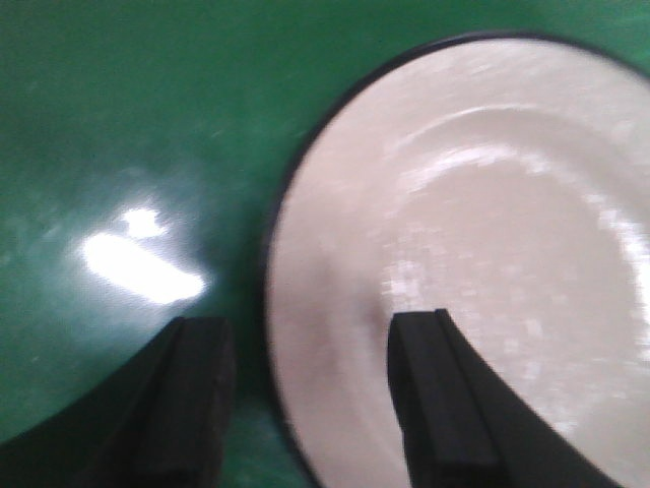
### If you measured straight from the pale round dark-rimmed disk at pixel column 488, row 255 to point column 89, row 42 with a ruler, what would you get in meters?
0.195 m.

### Checking: how far is the pale round dark-rimmed disk at pixel column 488, row 255 from my camera right now in meters?
0.215 m.

### the depth at point column 35, row 97 in meters?
0.215 m.

### Where along the depth axis is point column 525, row 21, counting from the camera in meters?
0.253 m.

### Can you tell how far point column 420, row 369 is from the camera in meters?
0.088 m.

### Where along the depth axis is point column 573, row 132, counting from the camera in meters?
0.214 m.

### Guess how far point column 136, row 110 is from the lens. Answer in meters.
0.220 m.

### what depth is point column 602, row 369 at
Answer in meters.
0.215 m.

